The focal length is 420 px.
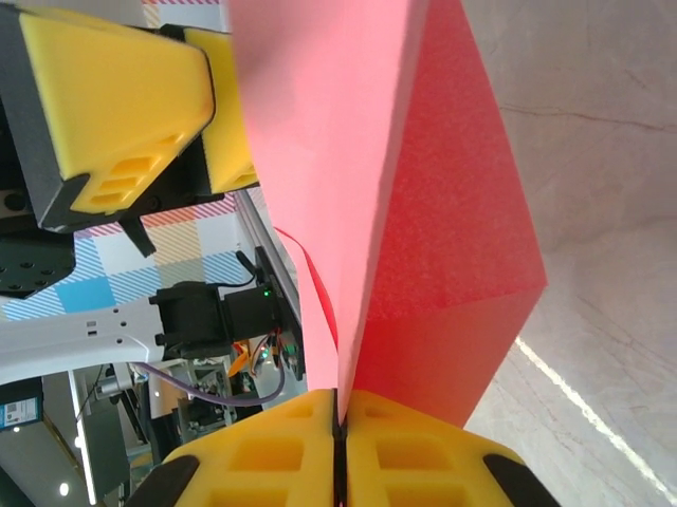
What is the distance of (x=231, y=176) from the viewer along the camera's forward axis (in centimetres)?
15.1

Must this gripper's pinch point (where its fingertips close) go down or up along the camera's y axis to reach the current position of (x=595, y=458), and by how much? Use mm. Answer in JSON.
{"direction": "down", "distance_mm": 26}

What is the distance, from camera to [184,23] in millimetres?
577

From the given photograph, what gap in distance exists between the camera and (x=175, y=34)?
140 millimetres

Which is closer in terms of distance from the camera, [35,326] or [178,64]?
[178,64]

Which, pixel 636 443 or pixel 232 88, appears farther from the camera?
pixel 232 88

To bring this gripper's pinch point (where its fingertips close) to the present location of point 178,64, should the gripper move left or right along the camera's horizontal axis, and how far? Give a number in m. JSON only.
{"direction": "left", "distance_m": 0.035}

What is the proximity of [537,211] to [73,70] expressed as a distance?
12.5 centimetres

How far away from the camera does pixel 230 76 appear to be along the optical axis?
133mm

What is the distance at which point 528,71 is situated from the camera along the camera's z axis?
0.390 ft

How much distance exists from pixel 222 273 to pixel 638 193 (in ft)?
2.651

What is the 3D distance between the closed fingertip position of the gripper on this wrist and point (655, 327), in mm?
79

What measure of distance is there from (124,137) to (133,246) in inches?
28.22

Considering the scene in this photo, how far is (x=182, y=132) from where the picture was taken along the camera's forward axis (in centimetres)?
9.5

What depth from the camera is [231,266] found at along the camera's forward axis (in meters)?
0.848

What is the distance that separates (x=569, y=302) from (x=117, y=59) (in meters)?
0.132

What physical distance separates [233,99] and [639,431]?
0.152m

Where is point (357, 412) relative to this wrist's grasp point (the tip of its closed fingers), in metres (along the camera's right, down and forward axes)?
(0.003, -0.006, -0.015)

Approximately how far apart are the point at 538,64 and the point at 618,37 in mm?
22

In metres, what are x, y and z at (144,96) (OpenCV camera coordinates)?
(-0.041, -0.034, 0.089)

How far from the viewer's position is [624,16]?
0.092 metres

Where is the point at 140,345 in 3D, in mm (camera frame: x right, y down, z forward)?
(-204, 96, 436)

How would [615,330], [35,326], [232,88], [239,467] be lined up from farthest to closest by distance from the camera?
1. [35,326]
2. [232,88]
3. [615,330]
4. [239,467]

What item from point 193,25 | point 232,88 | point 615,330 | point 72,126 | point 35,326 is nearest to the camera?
point 72,126

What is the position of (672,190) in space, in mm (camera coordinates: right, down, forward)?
(74, -14, 90)

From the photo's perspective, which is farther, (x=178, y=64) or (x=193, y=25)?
(x=193, y=25)

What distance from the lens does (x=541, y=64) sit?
114mm
